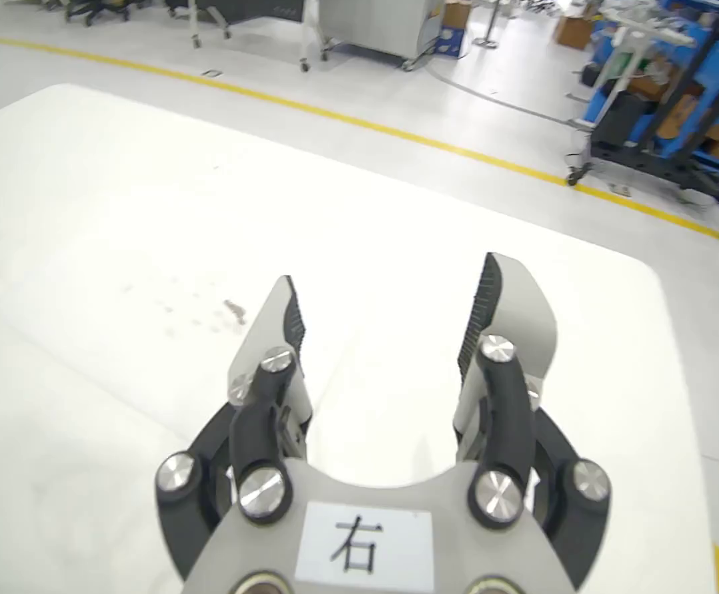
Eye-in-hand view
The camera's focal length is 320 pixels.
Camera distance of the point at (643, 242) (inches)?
approx. 58.2 in

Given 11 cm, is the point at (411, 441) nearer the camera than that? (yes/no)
no

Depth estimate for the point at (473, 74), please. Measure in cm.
approx. 279.8 cm

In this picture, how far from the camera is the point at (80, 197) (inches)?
approx. 13.4 in

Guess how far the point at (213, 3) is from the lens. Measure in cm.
approx. 249.3 cm

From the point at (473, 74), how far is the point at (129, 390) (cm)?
approx. 356.2 cm

